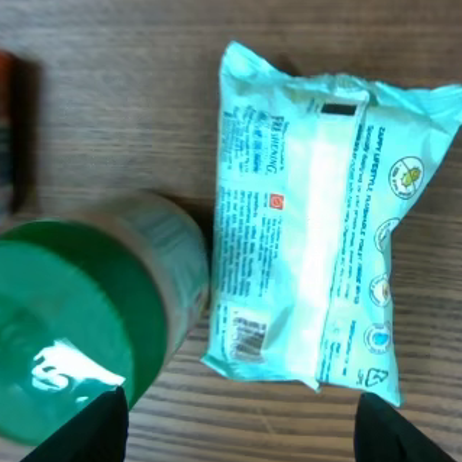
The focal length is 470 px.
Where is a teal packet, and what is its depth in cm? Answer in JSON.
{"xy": [336, 139], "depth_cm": 14.4}
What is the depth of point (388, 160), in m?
0.141
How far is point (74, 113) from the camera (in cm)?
19.7
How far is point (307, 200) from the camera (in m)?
0.155
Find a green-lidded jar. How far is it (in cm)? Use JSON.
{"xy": [68, 300], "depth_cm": 12.4}
